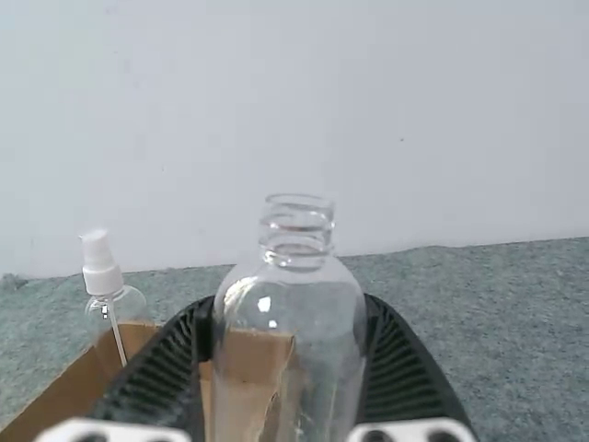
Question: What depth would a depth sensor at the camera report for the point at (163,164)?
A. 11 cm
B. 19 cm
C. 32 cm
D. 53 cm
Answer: D.

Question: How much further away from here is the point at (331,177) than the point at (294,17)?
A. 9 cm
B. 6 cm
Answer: A.

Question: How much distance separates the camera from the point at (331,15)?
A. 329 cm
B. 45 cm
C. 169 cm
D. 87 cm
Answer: B.

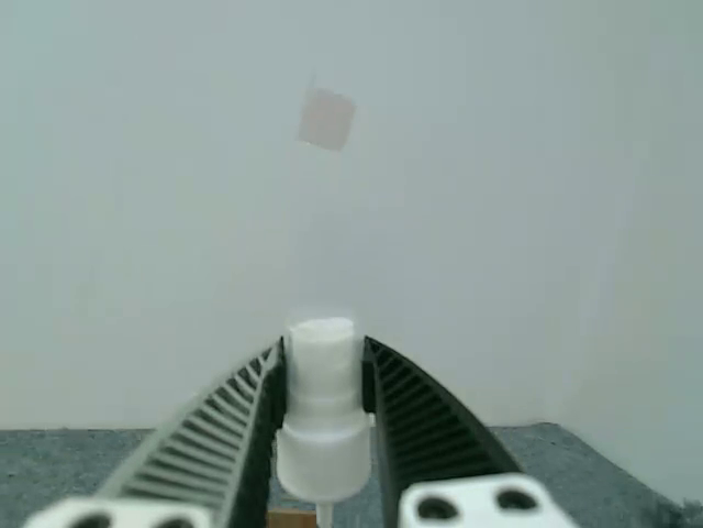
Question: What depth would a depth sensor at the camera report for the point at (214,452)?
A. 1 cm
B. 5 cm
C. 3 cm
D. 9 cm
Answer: D.

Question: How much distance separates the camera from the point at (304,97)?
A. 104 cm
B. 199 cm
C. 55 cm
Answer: C.

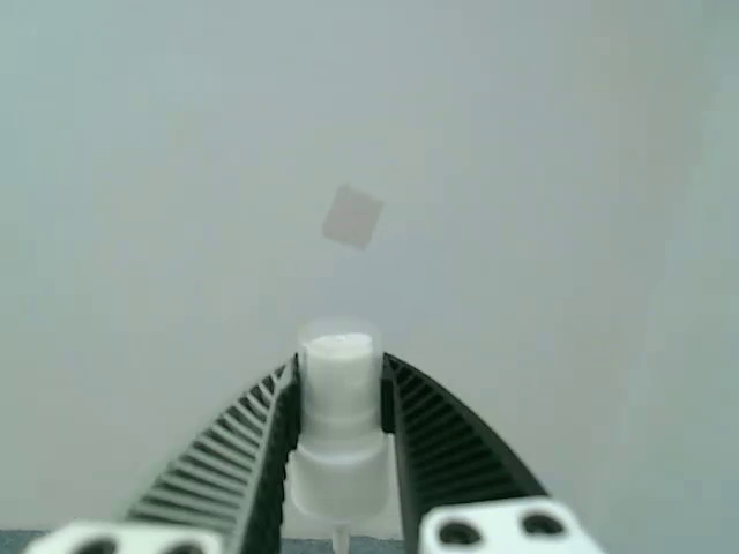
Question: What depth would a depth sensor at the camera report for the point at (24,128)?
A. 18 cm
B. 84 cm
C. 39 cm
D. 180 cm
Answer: C.

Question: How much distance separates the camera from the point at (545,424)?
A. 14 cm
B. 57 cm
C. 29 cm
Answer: B.

